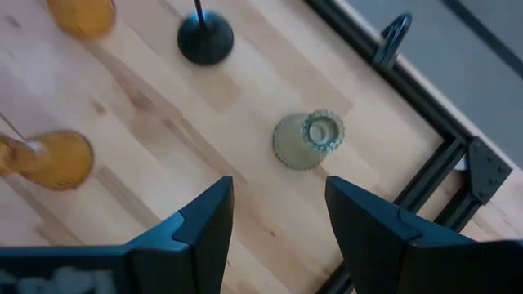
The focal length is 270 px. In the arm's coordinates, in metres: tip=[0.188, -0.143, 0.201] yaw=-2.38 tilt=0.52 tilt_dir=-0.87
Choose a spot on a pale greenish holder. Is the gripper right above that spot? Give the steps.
Pale greenish holder: at (306, 140)
Where the gripper would land: (263, 190)
Gap right in the image: about 0.036 m
Gap up in the image: about 0.046 m
Image right, in the arm's axes = (cos(yaw), sin(yaw)) = (cos(-2.38), sin(-2.38)) = (-0.724, -0.690)
Image up, in the arm's axes = (-sin(yaw), cos(yaw)) = (0.690, -0.724)
Move = gap right * image right + gap up * image up = 0.036 * (-0.724, -0.690) + 0.046 * (0.690, -0.724) = (0.006, -0.058) m
Target = tip + move = (0.188, -0.143) + (0.006, -0.058) = (0.194, -0.201) m
Distance to move = sqrt(0.006^2 + (-0.058)^2) = 0.058 m
Lined up (within 0.02 m)? 0.058 >= 0.02, so no
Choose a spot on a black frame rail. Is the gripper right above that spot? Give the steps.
Black frame rail: at (425, 192)
Where the gripper would land: (263, 190)
Gap right in the image: about 0.190 m
Gap up in the image: about 0.000 m
Image right, in the arm's axes = (cos(yaw), sin(yaw)) = (cos(-2.38), sin(-2.38)) = (-0.724, -0.690)
Image up, in the arm's axes = (-sin(yaw), cos(yaw)) = (0.690, -0.724)
Move = gap right * image right + gap up * image up = 0.190 * (-0.724, -0.690) + 0.000 * (0.690, -0.724) = (-0.138, -0.131) m
Target = tip + move = (0.188, -0.143) + (-0.138, -0.131) = (0.050, -0.274) m
Distance to move = sqrt((-0.138)^2 + (-0.131)^2) = 0.190 m
Lined up (within 0.02 m)? 0.190 >= 0.02, so no
